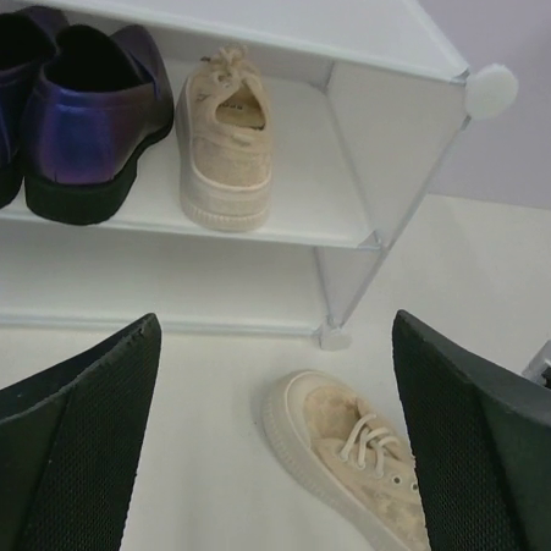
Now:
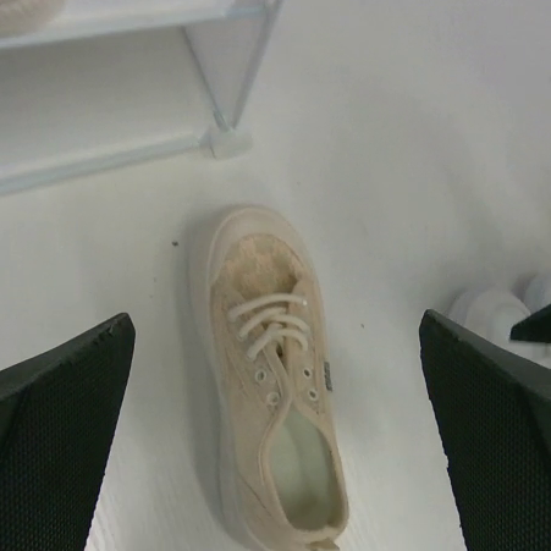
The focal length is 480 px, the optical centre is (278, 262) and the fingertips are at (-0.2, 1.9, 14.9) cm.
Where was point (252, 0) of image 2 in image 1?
[374, 243]
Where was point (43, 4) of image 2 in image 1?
[257, 220]
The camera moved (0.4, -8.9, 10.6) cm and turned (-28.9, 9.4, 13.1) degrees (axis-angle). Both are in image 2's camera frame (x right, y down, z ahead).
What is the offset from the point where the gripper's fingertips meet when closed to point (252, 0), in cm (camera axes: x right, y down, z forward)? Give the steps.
Same point in image 1: (374, 243)
Lens distortion: small
With the camera's turn undone = (374, 243) rotated by (28.9, -9.4, -13.1) degrees = (264, -40)
Parallax in y = -40 − 0 = -40 px
Pixels from centre = -40 − 262 = -302 px
Depth = (focal length × move down − pixels from centre × move ahead) ÷ parallax = (480 × (-8.9) − (-302) × 10.6) ÷ (-40) = (-4272 − (-3201.2)) ÷ (-40) = -1070.8 ÷ (-40) = 26.8 cm
Right of the camera ≈ -1.5 cm
Down from the camera ≈ -14.8 cm
Offset = (right, down, depth) − fingertips = (-1.5, -14.8, 26.8) − (-0.2, 1.9, 14.9) = (-1.3, -16.7, 11.9) cm
Is that point where the fingertips would close? no
